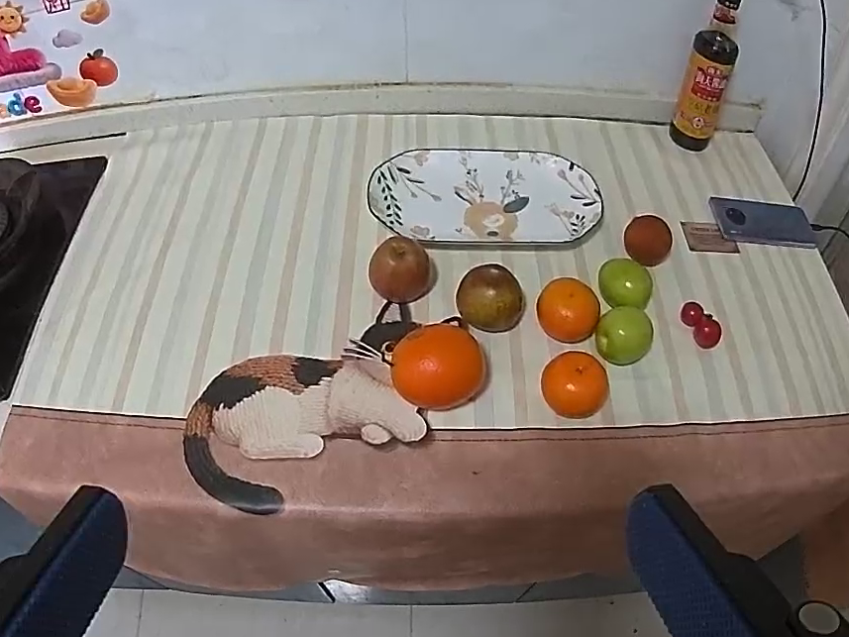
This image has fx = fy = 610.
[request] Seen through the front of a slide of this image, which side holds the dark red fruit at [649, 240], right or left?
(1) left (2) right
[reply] 2
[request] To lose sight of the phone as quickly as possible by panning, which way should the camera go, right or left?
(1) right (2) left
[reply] 2
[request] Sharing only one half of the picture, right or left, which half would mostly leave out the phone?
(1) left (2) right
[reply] 1
